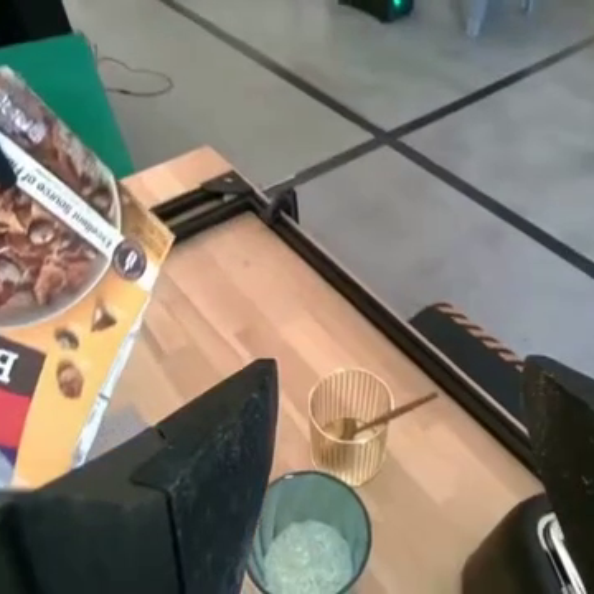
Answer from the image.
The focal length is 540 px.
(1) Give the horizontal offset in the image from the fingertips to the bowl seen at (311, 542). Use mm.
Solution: 40 left
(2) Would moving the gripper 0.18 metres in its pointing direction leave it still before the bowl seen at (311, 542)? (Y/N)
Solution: Y.
